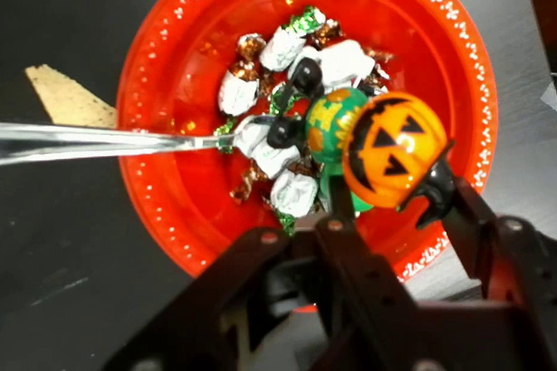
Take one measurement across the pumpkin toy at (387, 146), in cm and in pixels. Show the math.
True size ≈ 3.0 cm
Opposite edges: (355, 119), (424, 177)
Size in the image = √((424 - 355)² + (177 - 119)²) = 90 px
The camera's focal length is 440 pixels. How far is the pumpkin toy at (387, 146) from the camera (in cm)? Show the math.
Depth = focal length × true size / size in the image = 440 × 3.0 / 90 = 14.7 cm
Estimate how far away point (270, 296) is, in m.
0.116
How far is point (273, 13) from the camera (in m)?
0.212
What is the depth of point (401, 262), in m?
0.221
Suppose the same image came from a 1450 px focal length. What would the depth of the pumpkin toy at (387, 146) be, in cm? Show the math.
Depth = focal length × true size / size in the image = 1450 × 3.0 / 90 = 48.3 cm
